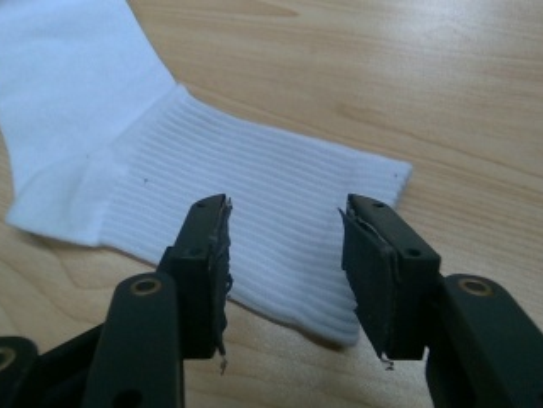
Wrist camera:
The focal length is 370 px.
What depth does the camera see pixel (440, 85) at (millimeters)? 168
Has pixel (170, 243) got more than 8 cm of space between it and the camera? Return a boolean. true
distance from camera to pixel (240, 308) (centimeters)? 13.3
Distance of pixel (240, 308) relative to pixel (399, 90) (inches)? 4.6
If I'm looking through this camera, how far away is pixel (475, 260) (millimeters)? 136
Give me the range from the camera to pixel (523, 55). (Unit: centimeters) 17.2
